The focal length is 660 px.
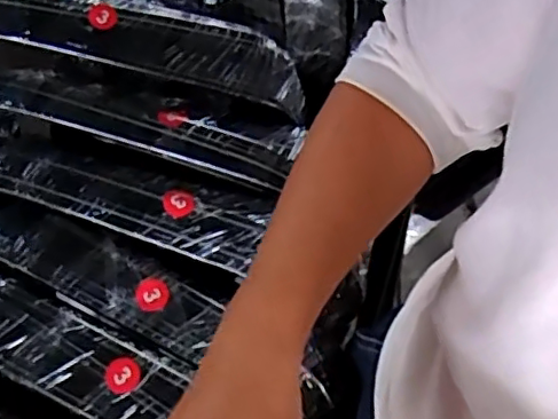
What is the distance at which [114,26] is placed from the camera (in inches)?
21.72

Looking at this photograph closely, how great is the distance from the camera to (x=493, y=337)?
0.264 metres

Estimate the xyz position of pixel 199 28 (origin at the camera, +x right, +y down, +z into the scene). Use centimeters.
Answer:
(-7.3, -16.3, 57.7)

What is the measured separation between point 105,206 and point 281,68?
20.2 centimetres

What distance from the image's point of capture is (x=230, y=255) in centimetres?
51.1

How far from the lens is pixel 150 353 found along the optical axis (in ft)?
1.563

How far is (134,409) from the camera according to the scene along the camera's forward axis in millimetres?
458

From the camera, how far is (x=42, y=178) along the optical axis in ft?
1.720

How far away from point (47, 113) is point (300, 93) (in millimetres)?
224

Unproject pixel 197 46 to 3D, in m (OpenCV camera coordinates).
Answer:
(-0.074, -0.144, 0.568)

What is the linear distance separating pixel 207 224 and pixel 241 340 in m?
0.233

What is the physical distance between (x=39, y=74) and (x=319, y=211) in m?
0.354

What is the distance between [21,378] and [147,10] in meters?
0.330

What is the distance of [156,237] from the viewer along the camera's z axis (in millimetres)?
515

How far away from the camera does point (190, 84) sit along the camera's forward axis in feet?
1.834

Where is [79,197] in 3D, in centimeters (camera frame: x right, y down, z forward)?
(-16.4, -1.0, 52.0)

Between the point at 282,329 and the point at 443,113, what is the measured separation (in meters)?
0.147

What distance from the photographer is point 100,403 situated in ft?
1.507

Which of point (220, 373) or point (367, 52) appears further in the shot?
point (367, 52)

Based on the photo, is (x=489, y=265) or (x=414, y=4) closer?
(x=489, y=265)
